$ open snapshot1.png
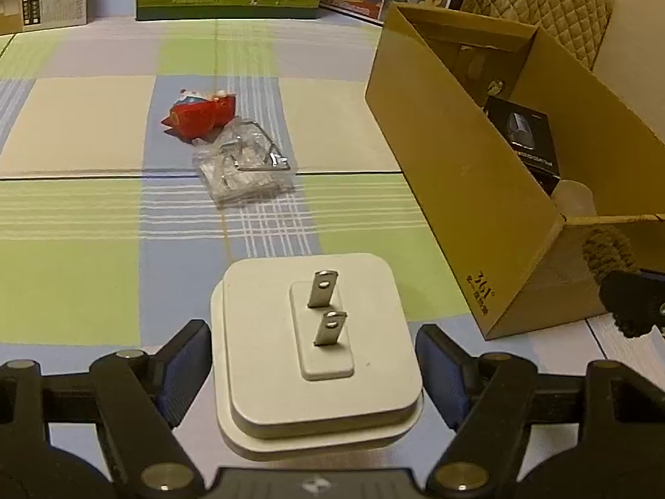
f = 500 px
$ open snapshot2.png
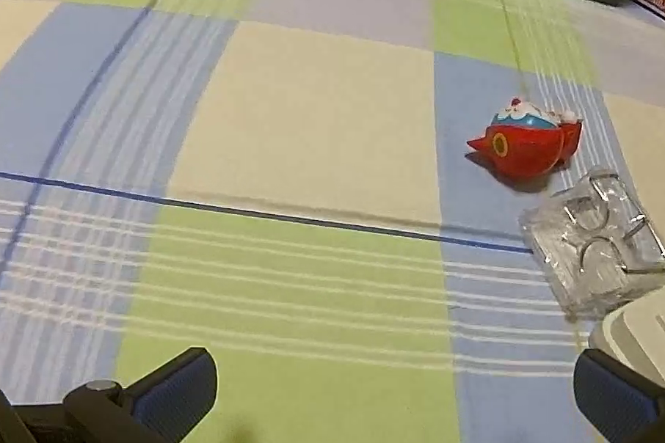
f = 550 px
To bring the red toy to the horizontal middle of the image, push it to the left.
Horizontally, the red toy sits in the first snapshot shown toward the left.
